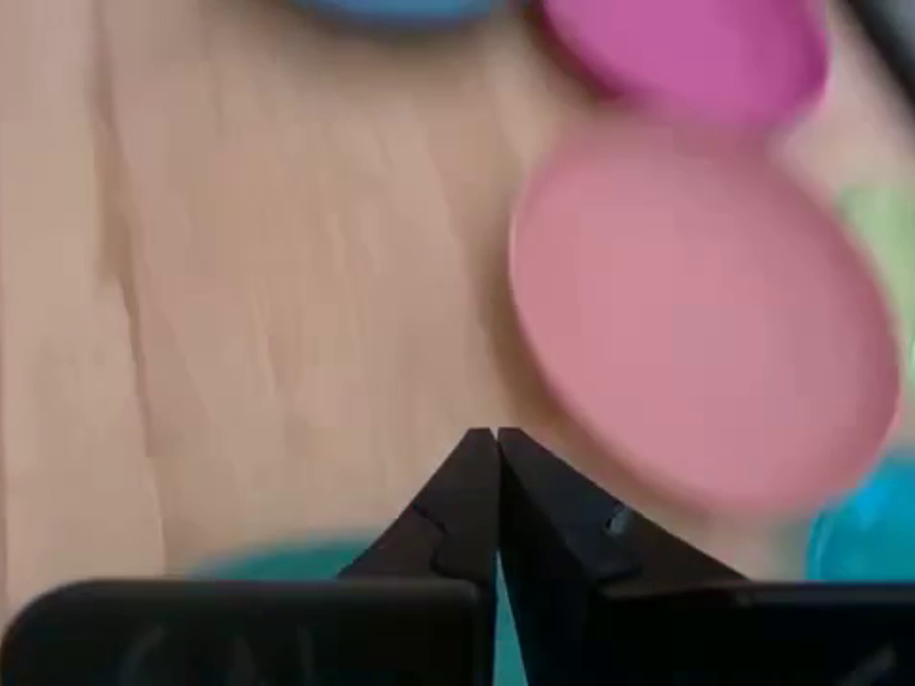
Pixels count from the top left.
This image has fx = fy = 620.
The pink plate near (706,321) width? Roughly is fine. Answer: About 8 inches
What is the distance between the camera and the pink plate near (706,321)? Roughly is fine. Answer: About 12 inches
